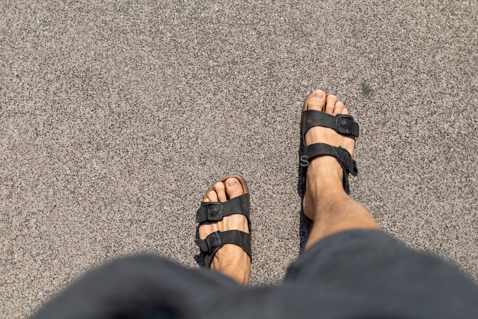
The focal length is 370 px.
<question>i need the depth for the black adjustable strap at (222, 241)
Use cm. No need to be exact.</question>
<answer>It's about 74 centimeters away.</answer>
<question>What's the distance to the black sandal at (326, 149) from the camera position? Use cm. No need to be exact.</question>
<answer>That's 75 centimeters.</answer>
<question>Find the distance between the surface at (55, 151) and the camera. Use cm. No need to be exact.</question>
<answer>77 centimeters or so.</answer>
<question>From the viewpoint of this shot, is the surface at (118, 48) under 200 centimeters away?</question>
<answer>Yes</answer>
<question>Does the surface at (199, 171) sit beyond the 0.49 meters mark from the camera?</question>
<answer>Yes</answer>
